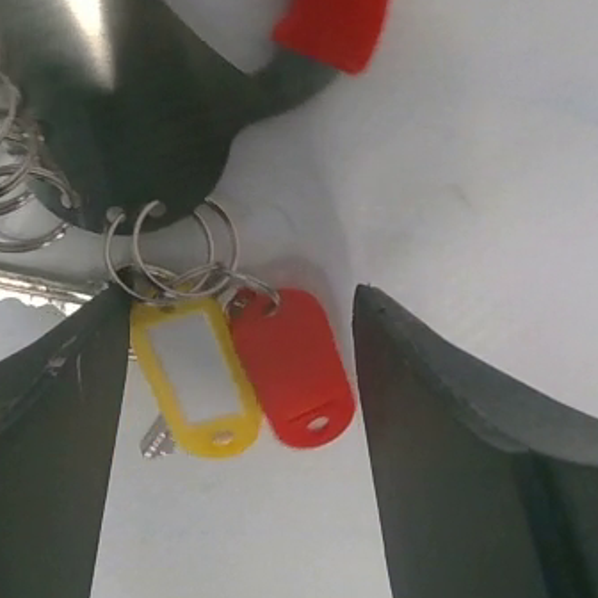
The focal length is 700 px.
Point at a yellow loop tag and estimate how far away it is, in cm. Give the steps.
Location: (182, 346)
Opposite edges: (153, 392), (237, 359)
Apparent size = √((237 - 153)² + (392 - 359)²) = 90 px
Physical size ≈ 2.0 cm
Depth = focal length × physical size / apparent size = 700 × 2.0 / 90 = 15.6 cm
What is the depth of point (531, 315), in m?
0.173
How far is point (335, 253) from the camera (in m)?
0.159
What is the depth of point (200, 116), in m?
0.143
